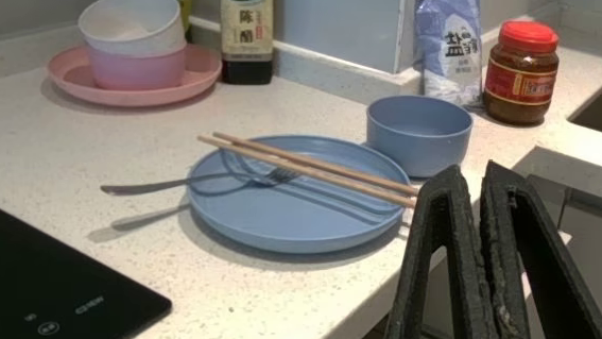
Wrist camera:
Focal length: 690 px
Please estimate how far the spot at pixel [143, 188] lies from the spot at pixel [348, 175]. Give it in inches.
Roughly 7.1 in

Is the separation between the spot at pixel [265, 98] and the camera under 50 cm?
No

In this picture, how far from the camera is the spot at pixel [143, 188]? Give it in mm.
Roughly 609 mm

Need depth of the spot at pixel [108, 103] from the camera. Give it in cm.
Roughly 82.8 cm

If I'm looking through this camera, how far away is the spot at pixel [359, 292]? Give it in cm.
Roughly 53.9 cm

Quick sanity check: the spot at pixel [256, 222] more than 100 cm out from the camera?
No

